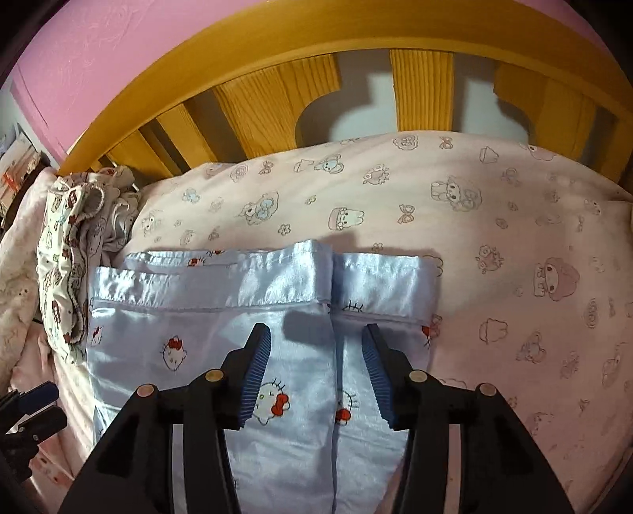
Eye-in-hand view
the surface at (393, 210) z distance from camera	15.4 cm
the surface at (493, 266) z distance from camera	11.9 cm
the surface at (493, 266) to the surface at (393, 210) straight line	7.5 cm
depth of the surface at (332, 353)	12.8 cm
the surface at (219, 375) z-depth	7.4 cm
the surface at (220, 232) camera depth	19.9 cm
